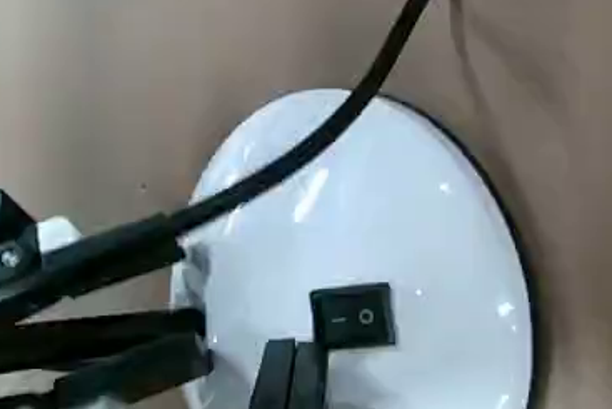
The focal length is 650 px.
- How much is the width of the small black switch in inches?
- Approximately 0.6 inches.
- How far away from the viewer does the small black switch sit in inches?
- Somewhere near 7.0 inches.
